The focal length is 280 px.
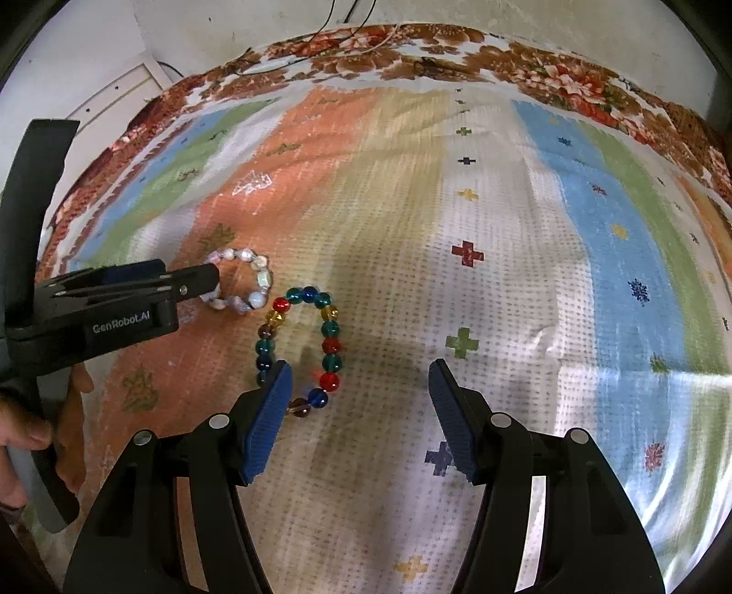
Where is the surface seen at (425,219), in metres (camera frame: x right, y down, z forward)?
(0.040, -0.053, 0.179)

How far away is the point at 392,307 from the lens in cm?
14.8

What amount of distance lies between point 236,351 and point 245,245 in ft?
0.271

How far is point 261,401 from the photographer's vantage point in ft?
0.279

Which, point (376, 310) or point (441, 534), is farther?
point (376, 310)

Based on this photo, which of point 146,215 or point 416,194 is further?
point 146,215

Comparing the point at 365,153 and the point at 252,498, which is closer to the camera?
the point at 252,498

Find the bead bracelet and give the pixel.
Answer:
(300,347)

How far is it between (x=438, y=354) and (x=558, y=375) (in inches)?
2.59

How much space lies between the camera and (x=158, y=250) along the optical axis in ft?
0.683

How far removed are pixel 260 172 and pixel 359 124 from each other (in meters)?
0.123

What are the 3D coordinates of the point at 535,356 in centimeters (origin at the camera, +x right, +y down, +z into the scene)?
(8.6, 2.9, 12.2)

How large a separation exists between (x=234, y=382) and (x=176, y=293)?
0.190 ft

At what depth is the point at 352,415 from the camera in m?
0.122

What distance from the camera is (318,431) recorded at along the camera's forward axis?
121 millimetres

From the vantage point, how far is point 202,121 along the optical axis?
1.320 ft

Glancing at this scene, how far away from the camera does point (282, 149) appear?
0.863 feet

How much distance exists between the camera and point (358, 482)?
0.106 m

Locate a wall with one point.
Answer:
[473,11]
